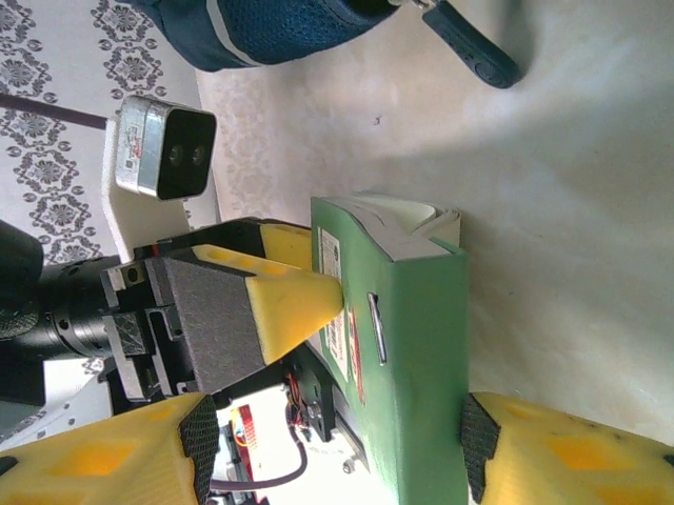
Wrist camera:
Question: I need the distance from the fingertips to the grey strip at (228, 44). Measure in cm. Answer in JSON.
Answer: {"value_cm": 15.9}

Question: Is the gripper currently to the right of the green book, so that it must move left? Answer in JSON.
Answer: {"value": false}

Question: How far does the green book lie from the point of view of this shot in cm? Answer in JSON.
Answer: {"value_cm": 9.1}

